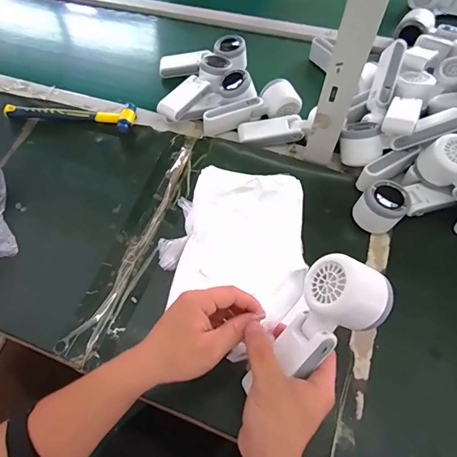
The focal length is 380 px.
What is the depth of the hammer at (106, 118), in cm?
69.9
